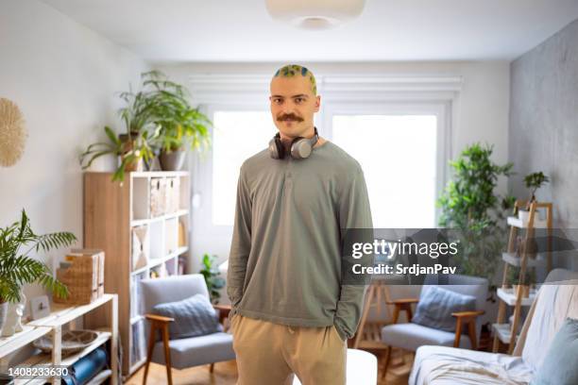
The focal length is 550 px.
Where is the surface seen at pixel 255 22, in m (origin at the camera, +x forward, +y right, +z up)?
(3.49, -0.21, 1.08)

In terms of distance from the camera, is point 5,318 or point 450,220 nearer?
point 5,318

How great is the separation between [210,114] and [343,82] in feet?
4.13

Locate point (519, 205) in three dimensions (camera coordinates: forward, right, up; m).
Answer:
(3.87, 1.63, -0.09)

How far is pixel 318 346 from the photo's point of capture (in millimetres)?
1539

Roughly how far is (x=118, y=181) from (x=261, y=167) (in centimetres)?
227

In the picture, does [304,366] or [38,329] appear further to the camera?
[38,329]

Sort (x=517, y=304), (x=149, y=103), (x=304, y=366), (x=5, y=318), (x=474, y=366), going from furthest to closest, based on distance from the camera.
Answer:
1. (x=149, y=103)
2. (x=517, y=304)
3. (x=474, y=366)
4. (x=5, y=318)
5. (x=304, y=366)

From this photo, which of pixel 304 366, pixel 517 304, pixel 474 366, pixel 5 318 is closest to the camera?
pixel 304 366

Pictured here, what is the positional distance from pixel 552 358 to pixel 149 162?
10.8 feet

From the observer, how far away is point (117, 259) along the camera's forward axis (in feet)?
12.3

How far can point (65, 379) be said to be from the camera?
9.44ft

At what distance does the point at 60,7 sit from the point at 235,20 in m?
1.03

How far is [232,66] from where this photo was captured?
4.95 meters

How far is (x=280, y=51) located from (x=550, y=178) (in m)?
2.21

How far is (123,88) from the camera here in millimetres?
4336

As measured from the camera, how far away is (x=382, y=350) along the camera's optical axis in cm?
445

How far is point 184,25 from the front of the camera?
359 centimetres

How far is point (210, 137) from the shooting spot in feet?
16.6

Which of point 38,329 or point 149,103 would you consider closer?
point 38,329

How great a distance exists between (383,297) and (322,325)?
3493 millimetres

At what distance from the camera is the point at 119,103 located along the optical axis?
427cm

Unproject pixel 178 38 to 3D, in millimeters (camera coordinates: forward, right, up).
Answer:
(3979, -803, 1118)
